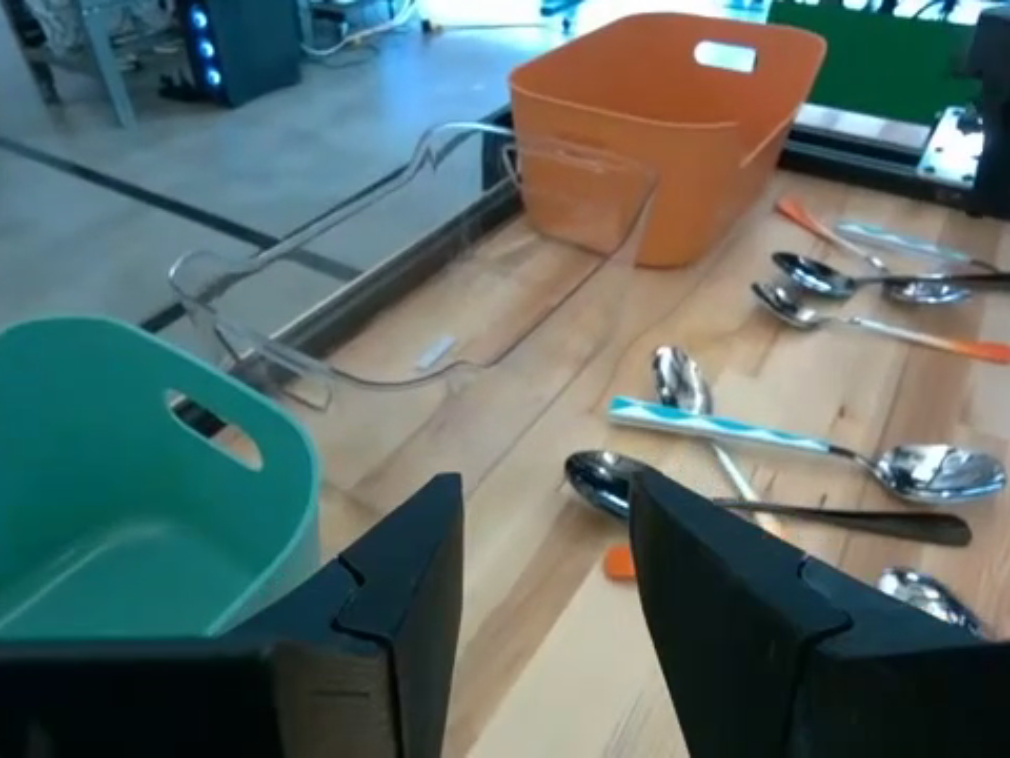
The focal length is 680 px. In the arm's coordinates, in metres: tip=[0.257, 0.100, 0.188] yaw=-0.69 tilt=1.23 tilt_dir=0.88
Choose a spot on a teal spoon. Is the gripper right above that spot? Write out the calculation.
Teal spoon: pixel (794, 441)
Spot straight below the gripper: below the image
Offset right in the image ≈ 0.162 m
Offset up in the image ≈ 0.198 m
Image right, in the arm's axes = (cos(yaw), sin(yaw)) = (cos(-0.69), sin(-0.69)) = (0.771, -0.637)
Image up, in the arm's axes = (-sin(yaw), cos(yaw)) = (0.637, 0.771)
Move = offset right × image right + offset up × image up = 0.162 × (0.771, -0.637) + 0.198 × (0.637, 0.771) = (0.251, 0.049) m
New position = tip + move = (0.257, 0.100) + (0.251, 0.049) = (0.508, 0.149) m
Length of the move = √(0.251² + 0.049²) = 0.256 m
Lined up (within 0.02 m)? 0.256 ≥ 0.02, so no
